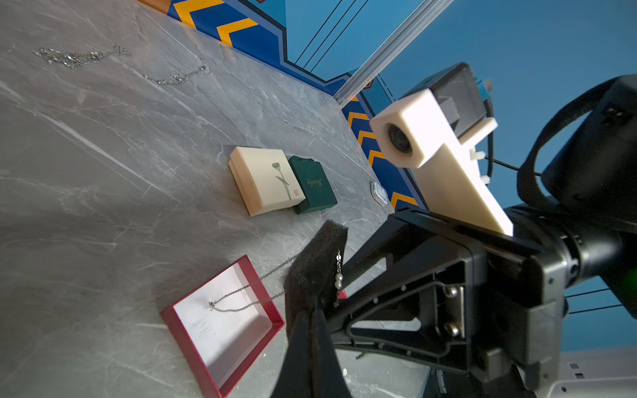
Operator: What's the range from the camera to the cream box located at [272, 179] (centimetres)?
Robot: 31.6 cm
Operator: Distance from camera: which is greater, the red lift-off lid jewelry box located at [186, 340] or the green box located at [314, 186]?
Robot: the green box
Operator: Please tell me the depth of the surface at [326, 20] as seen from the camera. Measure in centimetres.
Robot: 57.0 cm
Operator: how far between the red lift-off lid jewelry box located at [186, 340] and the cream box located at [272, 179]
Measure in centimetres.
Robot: 19.4 cm
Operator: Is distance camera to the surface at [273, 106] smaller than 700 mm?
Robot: yep
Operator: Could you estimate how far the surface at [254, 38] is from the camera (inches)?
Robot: 20.6 in
